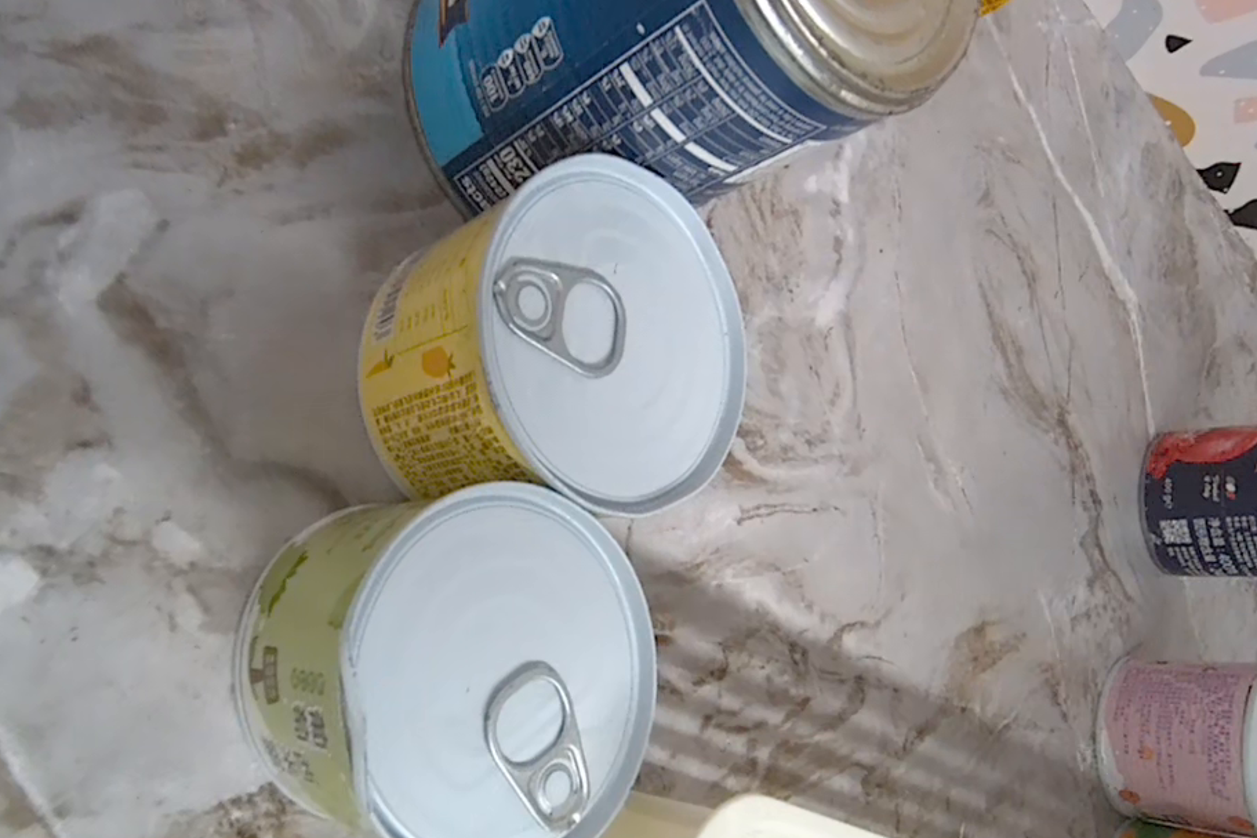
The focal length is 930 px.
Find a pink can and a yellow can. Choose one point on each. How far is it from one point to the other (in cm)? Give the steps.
Pink can: at (1198, 739), depth ≈ 41.3 cm
Yellow can: at (553, 336), depth ≈ 19.5 cm
Offset across the image ≈ 31.5 cm
Depth offset = 41.3 − 19.5 = 21.8 cm
Straight-line distance = √(offset across the image² + depth offset²) = √(31.5² + 21.8²) = 38.3 cm
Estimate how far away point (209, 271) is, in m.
0.213
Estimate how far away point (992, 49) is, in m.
0.414
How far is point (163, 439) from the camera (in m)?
0.206
